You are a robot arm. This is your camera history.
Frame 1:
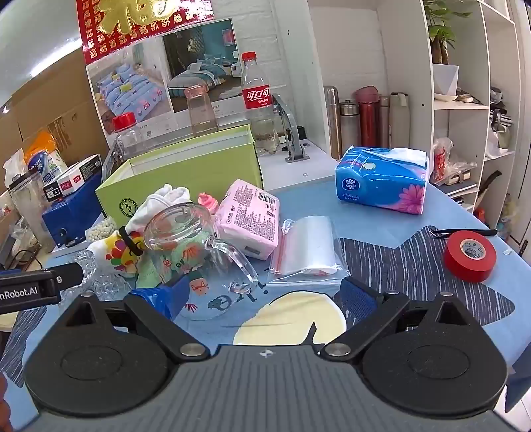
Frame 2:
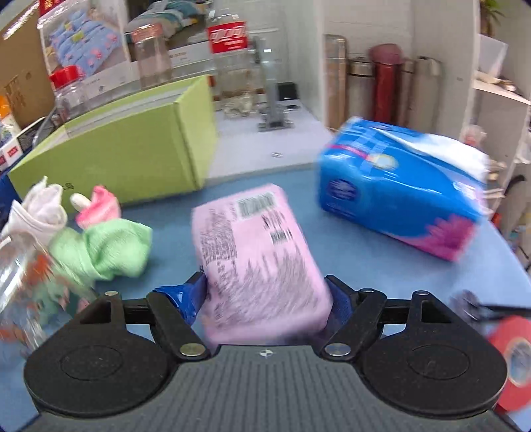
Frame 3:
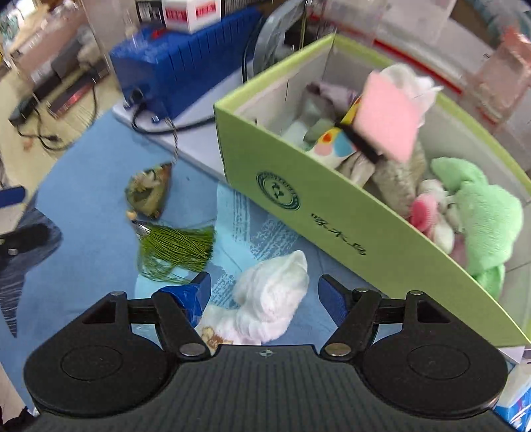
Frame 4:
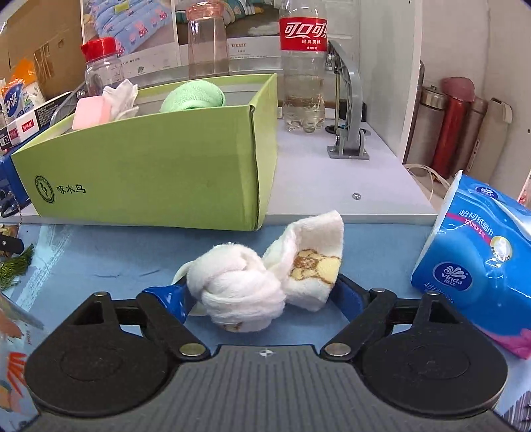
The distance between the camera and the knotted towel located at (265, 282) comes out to 0.11 meters.
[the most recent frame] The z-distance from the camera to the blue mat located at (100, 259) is 0.18 meters.
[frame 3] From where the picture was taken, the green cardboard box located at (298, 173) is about 0.13 meters away.
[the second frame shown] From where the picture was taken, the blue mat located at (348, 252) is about 0.18 meters away.
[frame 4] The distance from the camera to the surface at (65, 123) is 0.22 meters.
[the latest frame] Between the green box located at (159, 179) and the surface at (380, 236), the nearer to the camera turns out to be the green box located at (159, 179).
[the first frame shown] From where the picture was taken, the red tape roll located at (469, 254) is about 0.21 meters away.
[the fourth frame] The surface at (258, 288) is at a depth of 0.10 meters.
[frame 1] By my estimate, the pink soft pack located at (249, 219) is 0.28 meters from the camera.
